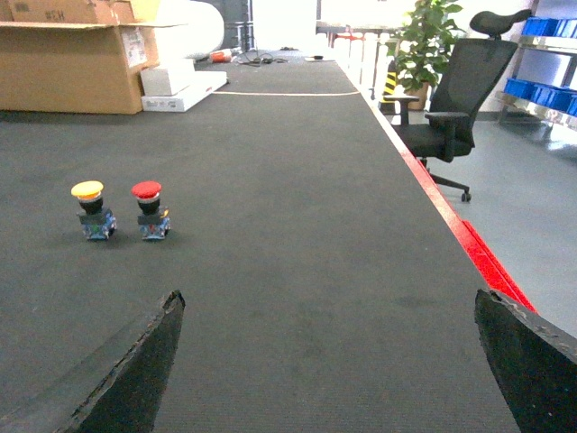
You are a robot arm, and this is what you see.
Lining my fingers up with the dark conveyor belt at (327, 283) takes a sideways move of 2.7 cm to the right.
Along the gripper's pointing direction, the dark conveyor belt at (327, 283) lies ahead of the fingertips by 27.1 cm.
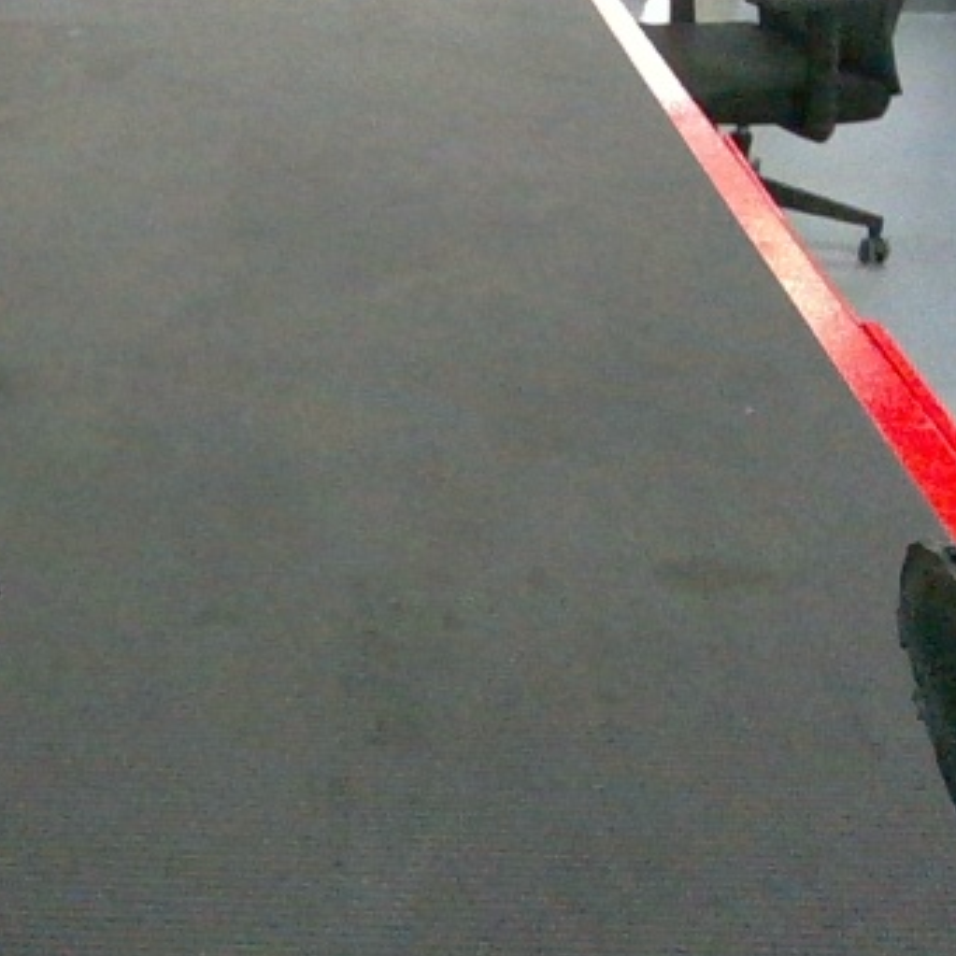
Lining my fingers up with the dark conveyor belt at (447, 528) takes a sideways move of 2.8 cm to the right.
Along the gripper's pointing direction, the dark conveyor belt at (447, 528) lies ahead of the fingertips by 26.6 cm.
